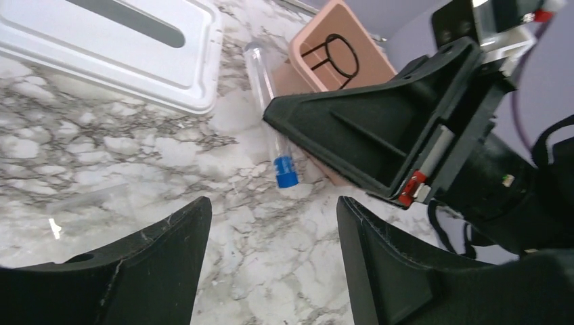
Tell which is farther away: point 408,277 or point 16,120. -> point 16,120
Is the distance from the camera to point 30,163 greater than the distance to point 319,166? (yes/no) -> no
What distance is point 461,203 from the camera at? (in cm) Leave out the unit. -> 18
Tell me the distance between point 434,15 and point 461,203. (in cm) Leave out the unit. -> 14
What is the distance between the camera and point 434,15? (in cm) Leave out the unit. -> 22
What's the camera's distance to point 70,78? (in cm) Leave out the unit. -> 35
